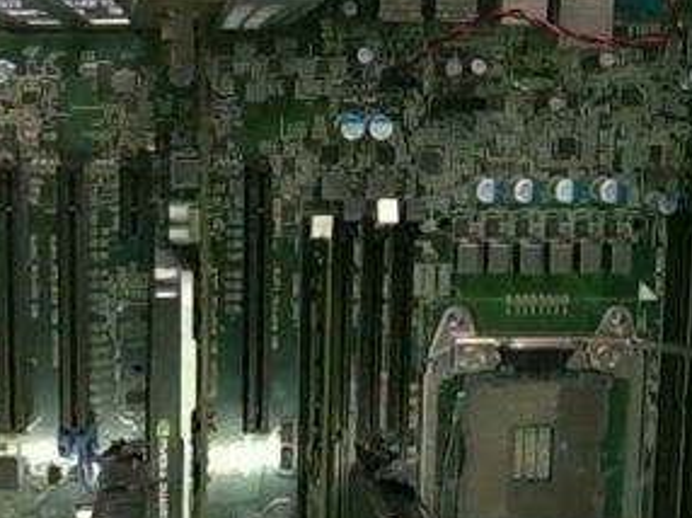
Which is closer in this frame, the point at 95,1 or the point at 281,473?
the point at 95,1

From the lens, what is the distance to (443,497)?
0.343 metres

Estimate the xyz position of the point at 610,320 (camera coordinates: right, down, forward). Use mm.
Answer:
(89, 20, 343)

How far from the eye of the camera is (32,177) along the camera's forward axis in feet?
0.995

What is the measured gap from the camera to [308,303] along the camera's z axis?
0.325 meters

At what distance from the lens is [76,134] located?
0.998ft

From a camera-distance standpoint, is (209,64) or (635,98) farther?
(635,98)

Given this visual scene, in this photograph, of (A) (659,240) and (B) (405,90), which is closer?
(B) (405,90)

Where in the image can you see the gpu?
(168, 424)

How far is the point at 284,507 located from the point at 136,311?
8.5cm

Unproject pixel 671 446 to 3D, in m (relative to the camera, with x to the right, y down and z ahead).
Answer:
(0.111, 0.064, 0.353)

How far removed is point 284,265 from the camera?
322 millimetres

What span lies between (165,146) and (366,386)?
0.347 ft

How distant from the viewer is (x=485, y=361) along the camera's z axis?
33.6cm

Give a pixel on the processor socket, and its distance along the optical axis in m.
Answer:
(538, 449), 0.345 m

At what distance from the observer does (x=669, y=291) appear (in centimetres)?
34.3

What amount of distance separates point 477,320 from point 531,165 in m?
0.055

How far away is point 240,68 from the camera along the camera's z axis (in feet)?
1.016

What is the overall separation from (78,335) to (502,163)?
15.3 centimetres
